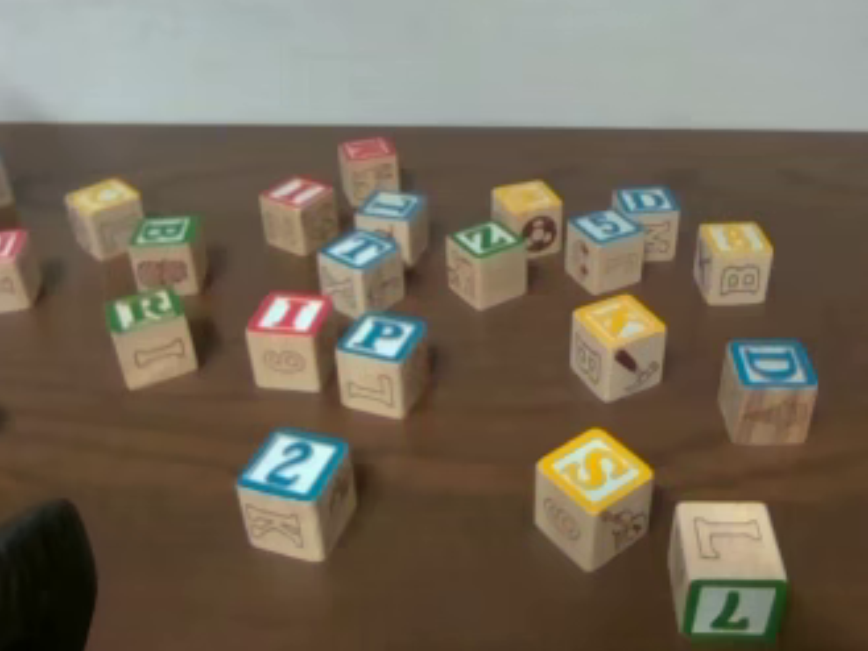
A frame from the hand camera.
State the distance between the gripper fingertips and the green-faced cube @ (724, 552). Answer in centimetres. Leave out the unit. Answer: 18
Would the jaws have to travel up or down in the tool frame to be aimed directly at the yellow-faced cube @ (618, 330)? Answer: down
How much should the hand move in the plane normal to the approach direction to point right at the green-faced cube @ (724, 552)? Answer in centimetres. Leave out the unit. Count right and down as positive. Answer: (6, 12)
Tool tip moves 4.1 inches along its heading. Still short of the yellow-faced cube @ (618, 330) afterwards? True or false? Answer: True
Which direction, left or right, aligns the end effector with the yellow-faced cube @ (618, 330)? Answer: right
